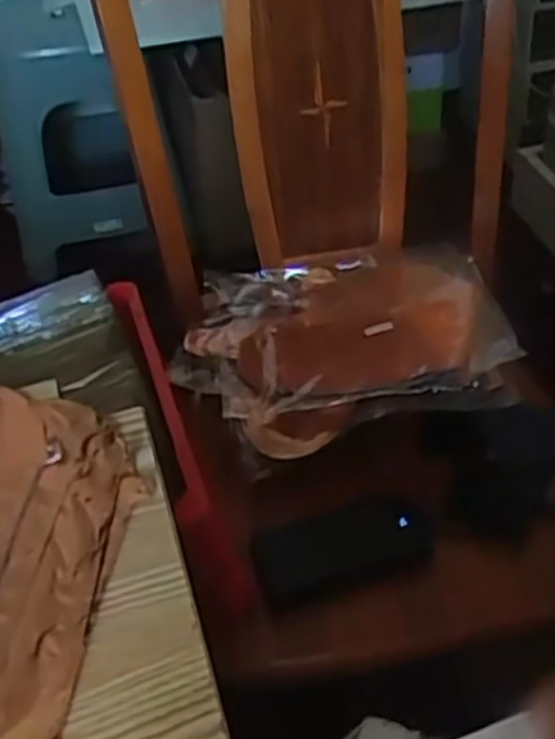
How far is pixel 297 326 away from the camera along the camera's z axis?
0.94m

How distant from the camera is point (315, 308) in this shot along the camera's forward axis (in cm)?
94.9

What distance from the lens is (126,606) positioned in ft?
1.27

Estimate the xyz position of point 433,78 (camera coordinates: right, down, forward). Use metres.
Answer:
(0.422, -0.785, 2.230)

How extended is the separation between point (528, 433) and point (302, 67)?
46.3cm

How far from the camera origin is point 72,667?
1.197ft

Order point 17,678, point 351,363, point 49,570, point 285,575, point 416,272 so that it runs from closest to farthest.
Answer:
point 17,678, point 49,570, point 285,575, point 351,363, point 416,272

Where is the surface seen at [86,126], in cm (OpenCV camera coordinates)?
(-46.5, -60.0, 210.1)

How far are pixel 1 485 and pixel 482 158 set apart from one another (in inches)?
27.58

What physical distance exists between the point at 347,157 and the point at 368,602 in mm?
558

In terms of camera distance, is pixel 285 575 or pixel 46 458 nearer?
pixel 46 458

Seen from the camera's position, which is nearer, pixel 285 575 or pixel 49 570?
pixel 49 570

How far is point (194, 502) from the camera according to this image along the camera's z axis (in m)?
0.68

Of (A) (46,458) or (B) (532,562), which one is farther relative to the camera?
(B) (532,562)

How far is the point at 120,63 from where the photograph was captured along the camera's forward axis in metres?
0.81

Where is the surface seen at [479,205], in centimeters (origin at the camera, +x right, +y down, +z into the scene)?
(24.1, -19.5, 98.1)

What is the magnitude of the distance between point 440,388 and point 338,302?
0.613ft

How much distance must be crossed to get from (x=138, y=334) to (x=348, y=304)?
0.24 m

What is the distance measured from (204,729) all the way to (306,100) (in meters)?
0.74

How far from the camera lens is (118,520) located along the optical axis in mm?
418

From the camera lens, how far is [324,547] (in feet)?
2.57

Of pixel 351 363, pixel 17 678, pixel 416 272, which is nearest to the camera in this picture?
pixel 17 678

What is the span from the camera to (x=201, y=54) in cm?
171.2
